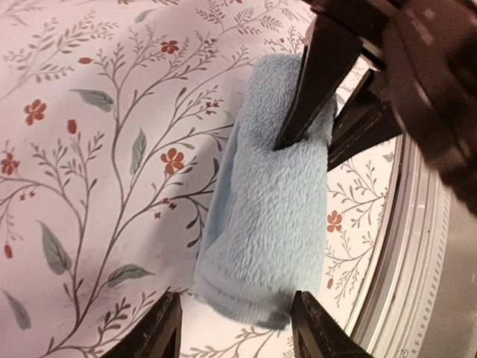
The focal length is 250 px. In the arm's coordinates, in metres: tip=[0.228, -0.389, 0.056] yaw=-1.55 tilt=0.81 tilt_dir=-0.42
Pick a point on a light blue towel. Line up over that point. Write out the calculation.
Light blue towel: pixel (262, 245)
Where the gripper would land: (236, 303)
Error right in the image: about 0.008 m
Error up in the image: about 0.024 m
Image right, in the arm's axes = (cos(yaw), sin(yaw)) = (cos(-1.55), sin(-1.55)) = (0.021, -1.000)
Image up, in the arm's axes = (-sin(yaw), cos(yaw)) = (1.000, 0.021)
Move = error right * image right + error up * image up = 0.008 * (0.021, -1.000) + 0.024 * (1.000, 0.021) = (0.024, -0.007) m
New position = tip + move = (0.228, -0.389) + (0.024, -0.007) = (0.252, -0.396) m
Length of the move = sqrt(0.024^2 + (-0.007)^2) = 0.025 m
Lined up to begin with (within 0.02 m)? 0.025 >= 0.02, so no
